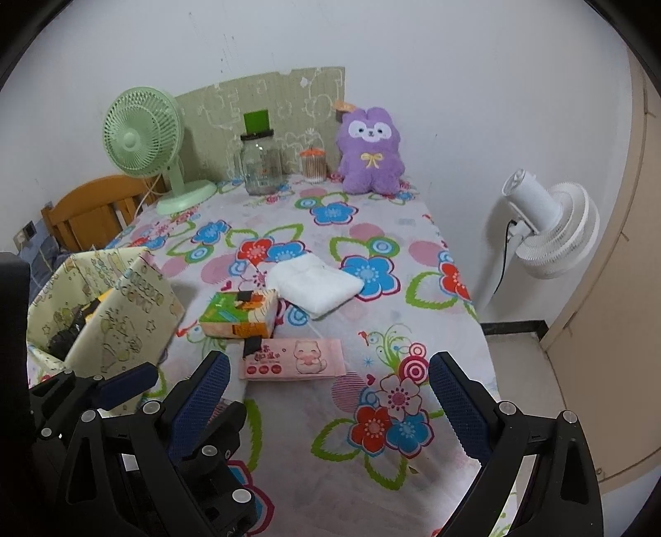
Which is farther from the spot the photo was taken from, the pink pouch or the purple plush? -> the purple plush
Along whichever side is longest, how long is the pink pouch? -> 8.8 cm
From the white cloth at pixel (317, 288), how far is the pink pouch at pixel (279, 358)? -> 8.4 cm
